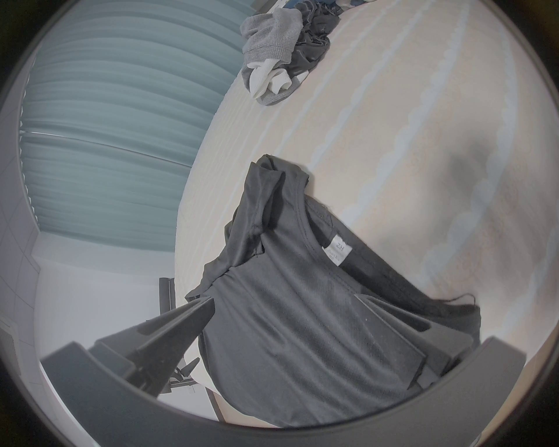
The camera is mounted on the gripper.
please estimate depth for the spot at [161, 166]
Its depth is about 125.9 centimeters.
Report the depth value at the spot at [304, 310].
It's roughly 13.7 centimeters from the lens.
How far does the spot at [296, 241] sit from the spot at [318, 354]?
The distance is about 11.7 centimeters.
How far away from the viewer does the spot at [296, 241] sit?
The depth is 16.1 centimeters.
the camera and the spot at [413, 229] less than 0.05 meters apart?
No
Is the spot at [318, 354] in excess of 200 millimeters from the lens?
No
